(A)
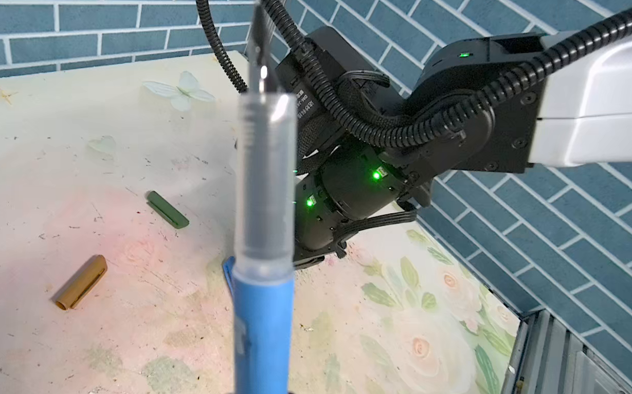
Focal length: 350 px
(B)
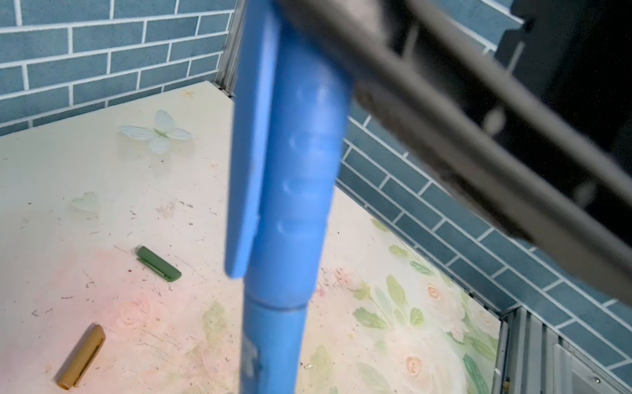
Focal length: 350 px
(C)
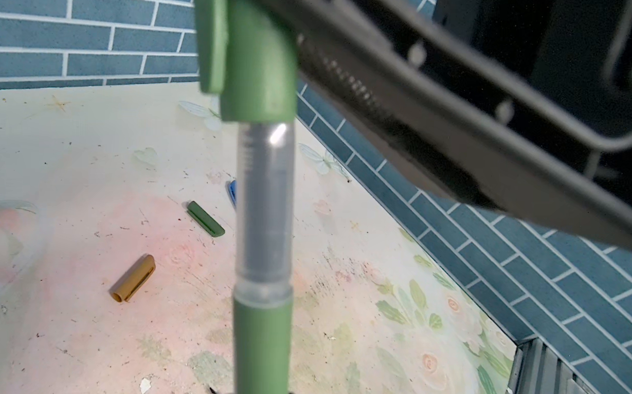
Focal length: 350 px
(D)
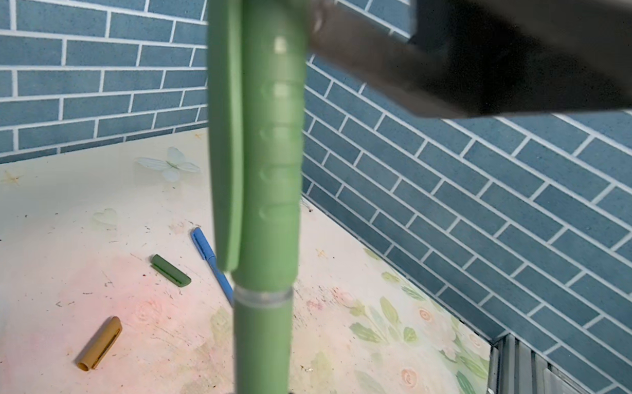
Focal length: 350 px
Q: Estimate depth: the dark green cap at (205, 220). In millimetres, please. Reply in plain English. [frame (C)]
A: The image puts the dark green cap at (205, 220) at a depth of 432 mm.
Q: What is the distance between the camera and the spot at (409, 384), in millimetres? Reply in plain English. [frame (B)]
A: The depth of the spot at (409, 384) is 467 mm.
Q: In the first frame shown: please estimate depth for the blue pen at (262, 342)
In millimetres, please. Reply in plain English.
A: Looking through the camera, the blue pen at (262, 342) is about 64 mm away.
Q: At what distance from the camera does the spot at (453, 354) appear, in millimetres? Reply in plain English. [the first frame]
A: The range from the camera to the spot at (453, 354) is 494 mm.
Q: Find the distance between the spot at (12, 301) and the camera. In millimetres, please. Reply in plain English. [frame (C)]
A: Along the camera's viewing axis, the spot at (12, 301) is 260 mm out.
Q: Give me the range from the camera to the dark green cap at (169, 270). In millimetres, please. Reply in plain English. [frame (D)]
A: From the look of it, the dark green cap at (169, 270) is 427 mm from the camera.
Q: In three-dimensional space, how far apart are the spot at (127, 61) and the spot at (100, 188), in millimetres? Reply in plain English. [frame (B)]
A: The straight-line distance between the spot at (127, 61) and the spot at (100, 188) is 217 mm.
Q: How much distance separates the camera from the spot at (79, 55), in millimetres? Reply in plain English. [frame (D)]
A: Seen from the camera, the spot at (79, 55) lies at a depth of 447 mm.
